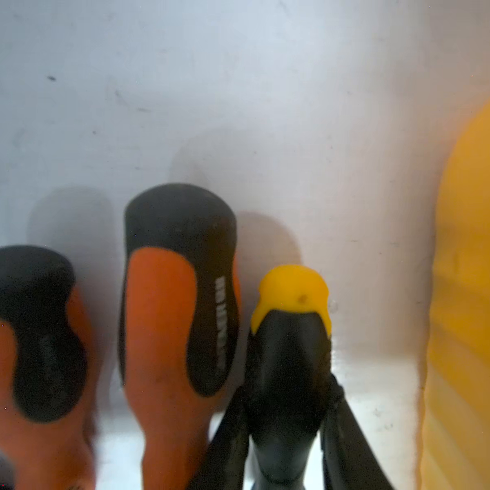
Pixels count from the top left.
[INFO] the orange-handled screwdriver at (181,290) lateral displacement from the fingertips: left by 2.2 cm
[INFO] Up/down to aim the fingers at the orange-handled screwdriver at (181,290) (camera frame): up
